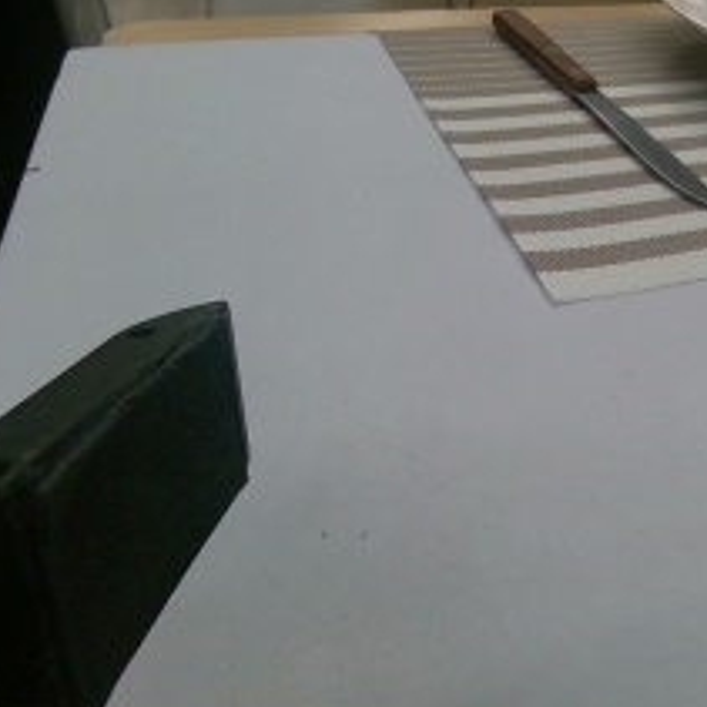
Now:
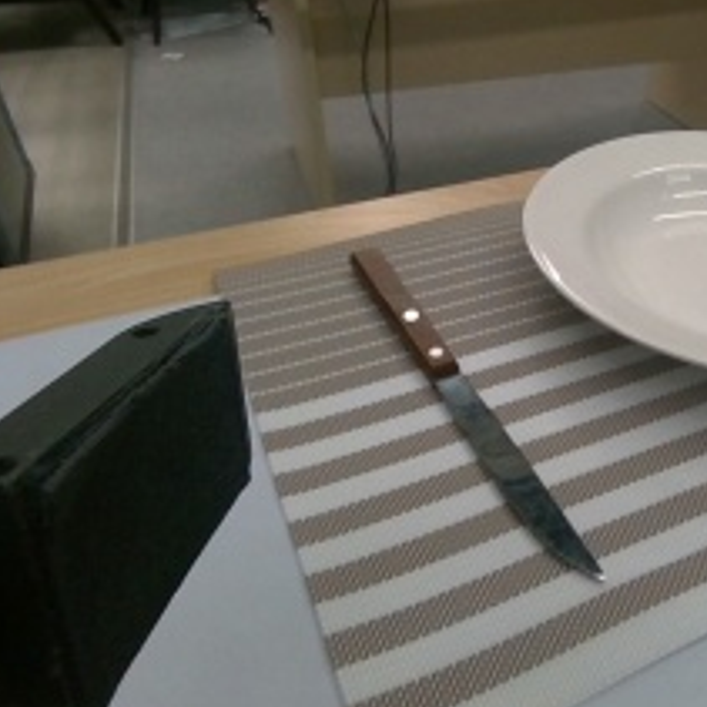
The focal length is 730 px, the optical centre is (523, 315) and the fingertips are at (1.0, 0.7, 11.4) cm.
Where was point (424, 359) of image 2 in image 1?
[567, 78]
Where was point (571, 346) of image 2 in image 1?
[695, 92]
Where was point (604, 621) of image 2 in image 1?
out of view
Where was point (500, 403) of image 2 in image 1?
[635, 116]
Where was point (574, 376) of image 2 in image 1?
[699, 109]
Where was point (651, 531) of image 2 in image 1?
out of view
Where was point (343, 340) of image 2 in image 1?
[490, 68]
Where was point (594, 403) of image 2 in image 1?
out of view
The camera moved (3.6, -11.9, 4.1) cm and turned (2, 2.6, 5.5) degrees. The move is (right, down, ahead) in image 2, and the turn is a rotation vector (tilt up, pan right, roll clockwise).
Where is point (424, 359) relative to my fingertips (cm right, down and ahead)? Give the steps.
In image 1: (567, 78)
Lens distortion: small
Corrected for the turn = (567, 78) rotated by (-2, -2.6, -5.5) degrees = (512, 105)
Disparity in y = 105 − 359 = -254 px
Pixels from centre = 105 − 315 = -210 px
Depth = (focal length × move down − pixels from centre × move ahead) / disparity = (730 × (-11.9) − (-210) × 4.1) / (-254) = (-8687 − (-861)) / (-254) = -7826 / (-254) = 30.8 cm
Right of the camera = (x − centre x) × depth / focal length = (424 − 523) × 30.8 / 730 = -4.2 cm
Down from the camera = (y − centre y) × depth / focal length = (359 − 315) × 30.8 / 730 = 1.9 cm
Offset = (right, down, depth) − fingertips = (-4.2, 1.9, 30.8) − (1.0, 0.7, 11.4) = (-5.2, 1.2, 19.4) cm
Would closing now pinch that exact spot? no
